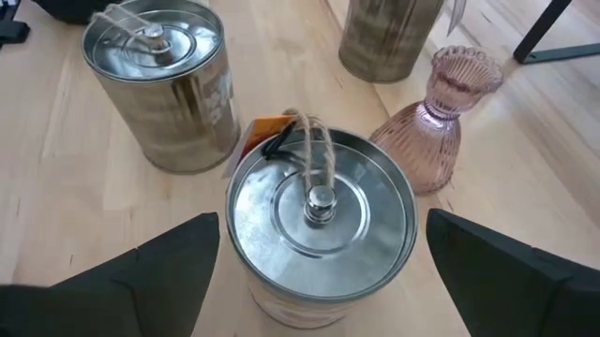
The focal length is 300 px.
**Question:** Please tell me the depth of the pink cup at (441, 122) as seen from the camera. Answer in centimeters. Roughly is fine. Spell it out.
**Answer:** Twenty centimetres.

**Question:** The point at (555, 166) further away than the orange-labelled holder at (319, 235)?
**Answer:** Yes.

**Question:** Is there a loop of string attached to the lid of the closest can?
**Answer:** Yes, a loop of string is tied to the knob on its lid.

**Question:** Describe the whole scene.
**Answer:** Several metal cans stand on a pale wooden surface, and the nearest one sits between two dark gripper fingers. A ribbed pink glass vessel with a narrow neck is just behind it to the right. Parts of some black objects show at the upper edges of the view.

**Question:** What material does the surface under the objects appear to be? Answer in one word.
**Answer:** Wood

